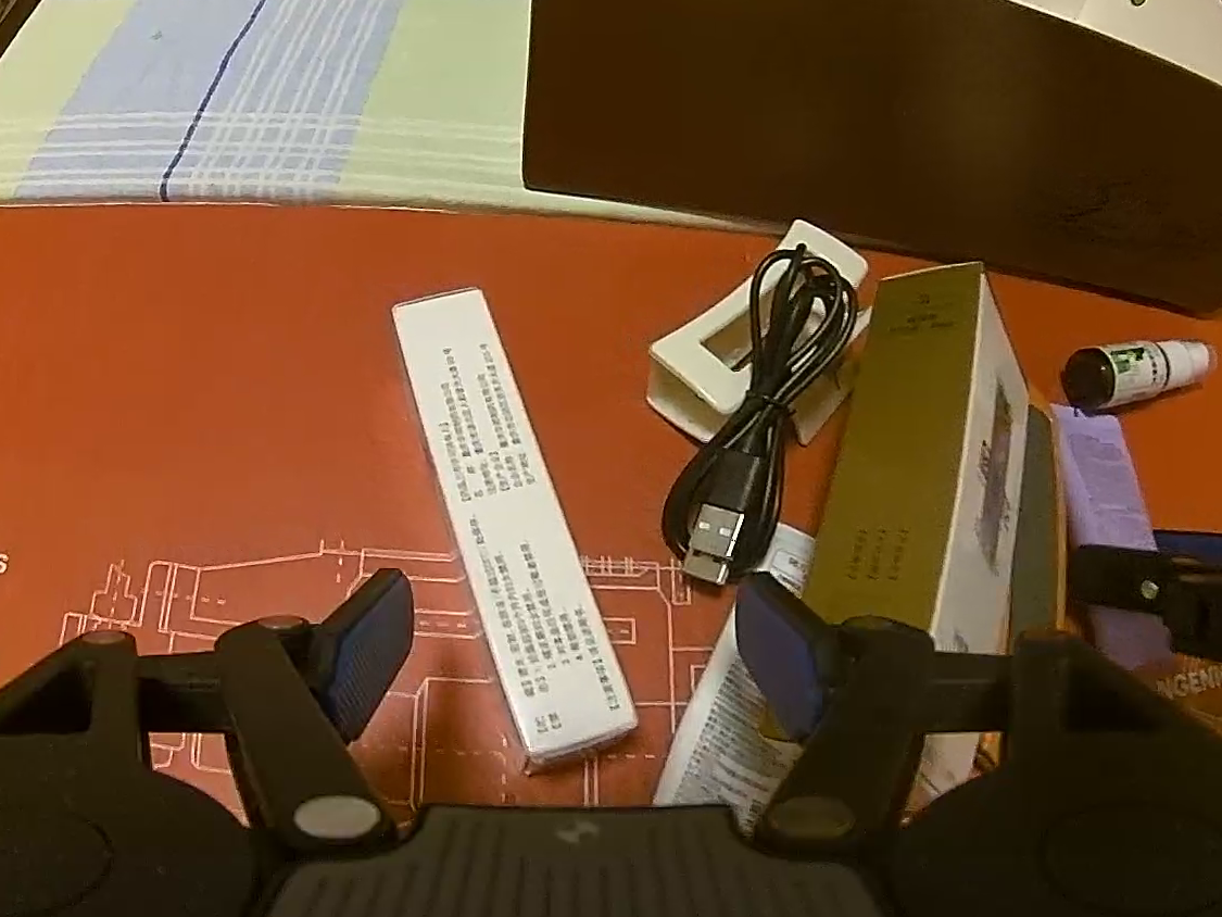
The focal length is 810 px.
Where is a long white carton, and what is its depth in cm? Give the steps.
Location: (511, 515)
Edge pixels: (455, 540), (559, 505)
Size in pixels = √((559 − 455)² + (540 − 505)²) = 110 px
Physical size ≈ 2.6 cm
Depth = focal length × physical size ÷ size in pixels = 810 × 2.6 ÷ 110 = 19.1 cm
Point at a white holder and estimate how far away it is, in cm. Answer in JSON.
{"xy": [705, 374], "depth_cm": 23.4}
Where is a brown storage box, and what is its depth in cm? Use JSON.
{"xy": [902, 133], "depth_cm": 25.2}
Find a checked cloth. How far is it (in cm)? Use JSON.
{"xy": [249, 67], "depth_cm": 32.1}
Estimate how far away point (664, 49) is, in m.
0.234
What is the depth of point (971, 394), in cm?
19.0
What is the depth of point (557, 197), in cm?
29.7
